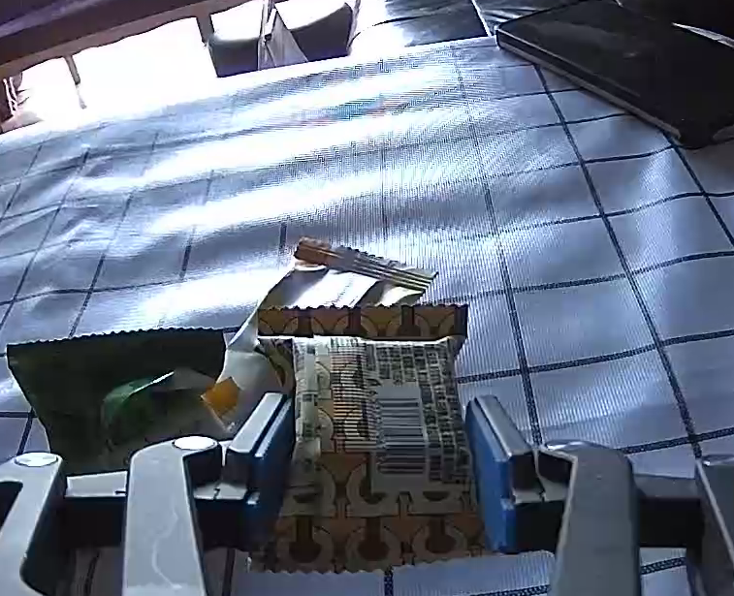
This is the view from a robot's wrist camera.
I want to know how far pixel <633, 172> is from the camera.
A) 28 centimeters
B) 13 centimeters

A

Tell me: pixel <360, 535> or pixel <637, 345>, which is nearer the camera?
A) pixel <360, 535>
B) pixel <637, 345>

A

Order pixel <372, 371> and pixel <482, 236> by distance to the camera: which is closest?
A) pixel <482, 236>
B) pixel <372, 371>

B

In this picture, how far from the camera is pixel <438, 418>?
A) 13 centimeters
B) 23 centimeters

A

Report the point-to-point distance between pixel <637, 345> and pixel <372, 371>.
A) 10 centimeters
B) 49 centimeters
C) 23 centimeters
D) 5 centimeters

A

For the log: distance between pixel <471, 487> and pixel <633, 172>?
A) 76 centimeters
B) 10 centimeters
C) 39 centimeters
D) 19 centimeters

D

